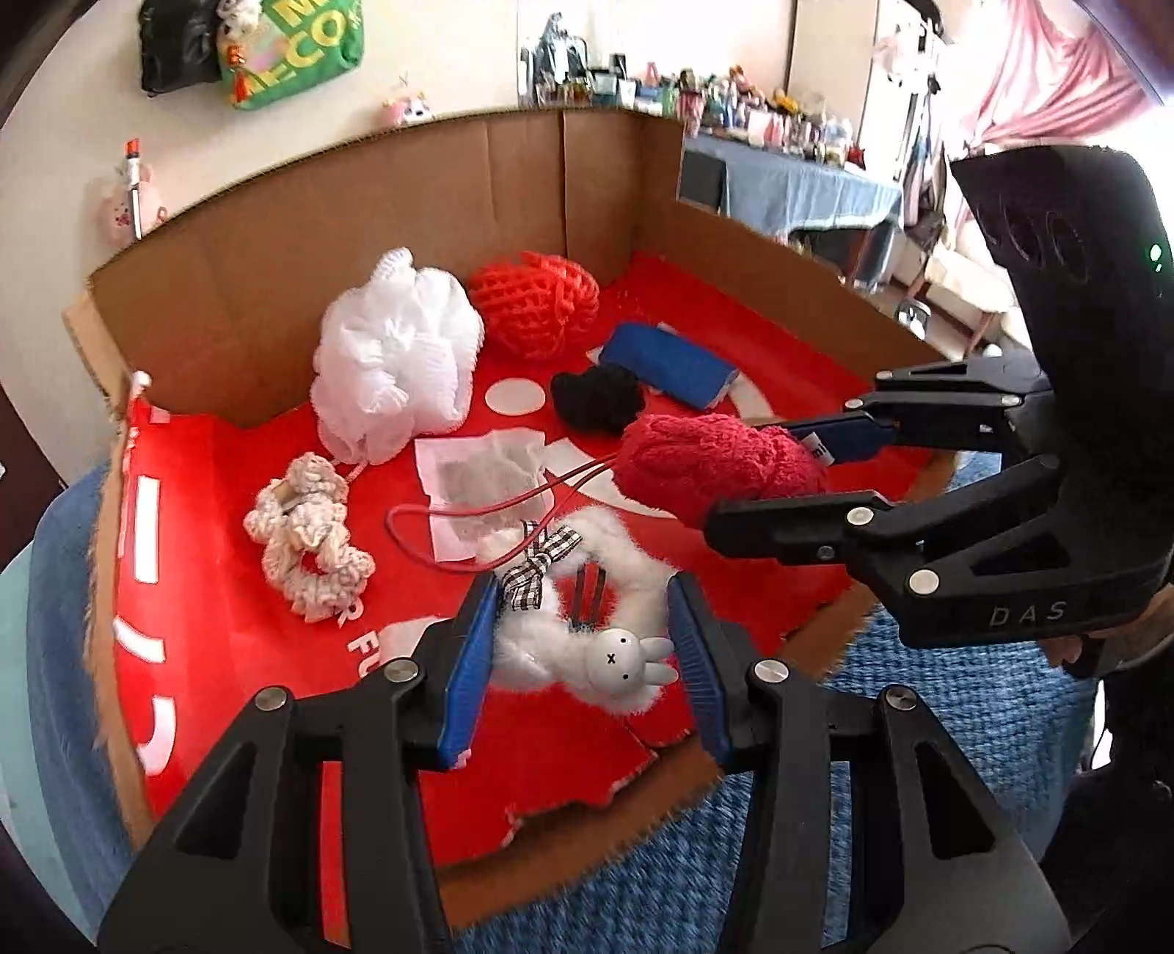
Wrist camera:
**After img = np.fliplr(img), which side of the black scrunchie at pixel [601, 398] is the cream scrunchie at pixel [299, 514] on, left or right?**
Right.

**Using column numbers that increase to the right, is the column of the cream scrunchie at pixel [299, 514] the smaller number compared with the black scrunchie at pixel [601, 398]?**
Yes.

